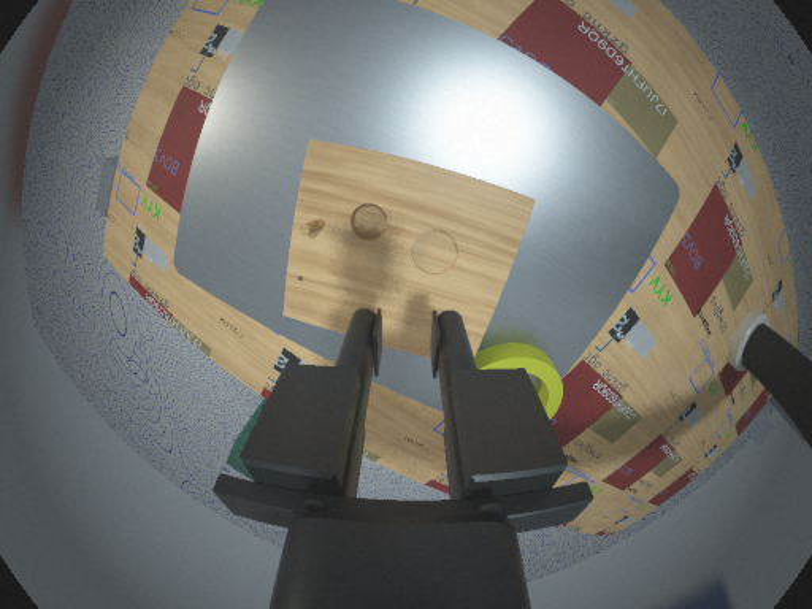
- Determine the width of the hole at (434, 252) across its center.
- 3.2cm
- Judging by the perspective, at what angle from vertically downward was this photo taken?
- 24°
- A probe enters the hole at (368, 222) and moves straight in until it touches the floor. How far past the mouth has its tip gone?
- 1.2cm
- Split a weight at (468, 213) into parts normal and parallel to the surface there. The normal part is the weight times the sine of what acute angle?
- 90°
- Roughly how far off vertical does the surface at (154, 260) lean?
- 90°
